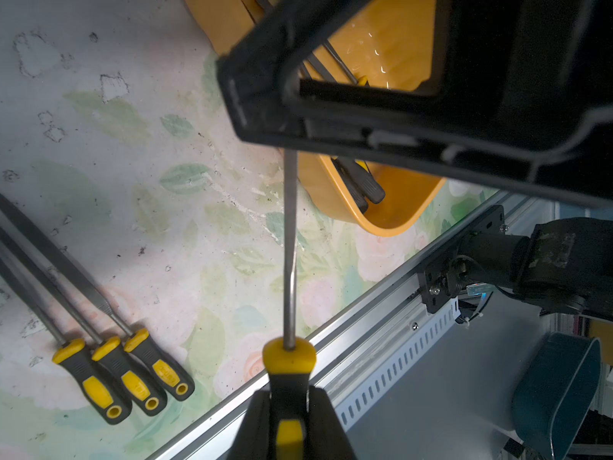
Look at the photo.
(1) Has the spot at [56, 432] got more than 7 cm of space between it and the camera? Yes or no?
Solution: Yes
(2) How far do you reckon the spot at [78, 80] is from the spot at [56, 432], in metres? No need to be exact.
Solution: 0.20 m
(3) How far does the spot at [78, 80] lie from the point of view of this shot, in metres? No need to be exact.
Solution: 0.14 m
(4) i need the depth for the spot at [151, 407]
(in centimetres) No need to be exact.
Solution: 17 cm
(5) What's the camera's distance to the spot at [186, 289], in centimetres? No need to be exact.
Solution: 18 cm
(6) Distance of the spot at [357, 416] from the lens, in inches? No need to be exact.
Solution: 12 in
